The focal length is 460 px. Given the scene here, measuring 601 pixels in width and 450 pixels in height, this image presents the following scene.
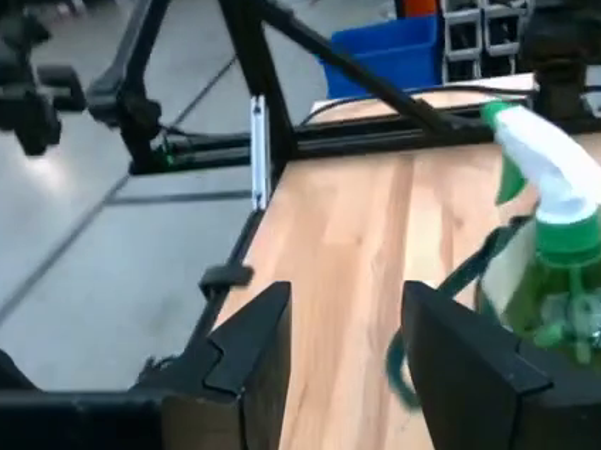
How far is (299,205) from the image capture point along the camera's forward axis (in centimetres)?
58.9

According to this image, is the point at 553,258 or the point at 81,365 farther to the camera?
the point at 81,365

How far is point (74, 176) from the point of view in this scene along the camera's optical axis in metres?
3.003

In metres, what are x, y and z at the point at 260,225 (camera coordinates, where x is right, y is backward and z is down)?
(-0.050, -0.576, 0.001)

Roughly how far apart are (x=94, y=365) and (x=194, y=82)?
2433 mm

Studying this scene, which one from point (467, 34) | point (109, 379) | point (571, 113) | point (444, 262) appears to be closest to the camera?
point (444, 262)

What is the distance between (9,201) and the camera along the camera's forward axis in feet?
9.699

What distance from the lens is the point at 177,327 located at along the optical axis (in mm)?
1696

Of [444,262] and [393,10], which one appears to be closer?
[444,262]

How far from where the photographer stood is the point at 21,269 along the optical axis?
2.288 meters

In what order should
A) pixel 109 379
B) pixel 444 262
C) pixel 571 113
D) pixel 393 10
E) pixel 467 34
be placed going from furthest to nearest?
pixel 393 10 > pixel 467 34 > pixel 109 379 > pixel 571 113 > pixel 444 262

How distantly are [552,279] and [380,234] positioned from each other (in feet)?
0.854

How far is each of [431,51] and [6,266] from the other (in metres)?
2.334

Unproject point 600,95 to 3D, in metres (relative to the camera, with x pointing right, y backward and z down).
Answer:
(0.357, -0.538, -0.154)

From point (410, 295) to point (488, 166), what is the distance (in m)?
0.498

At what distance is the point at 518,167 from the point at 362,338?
214mm

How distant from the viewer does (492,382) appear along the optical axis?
0.212 feet

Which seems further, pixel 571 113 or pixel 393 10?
pixel 393 10

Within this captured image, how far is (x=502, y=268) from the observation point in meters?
0.249

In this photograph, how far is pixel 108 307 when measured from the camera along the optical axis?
1891 mm

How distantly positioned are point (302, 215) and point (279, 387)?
1.595ft

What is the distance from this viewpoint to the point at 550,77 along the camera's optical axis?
0.521 metres

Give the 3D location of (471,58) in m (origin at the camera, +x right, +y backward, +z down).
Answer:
(0.775, -2.061, -0.756)
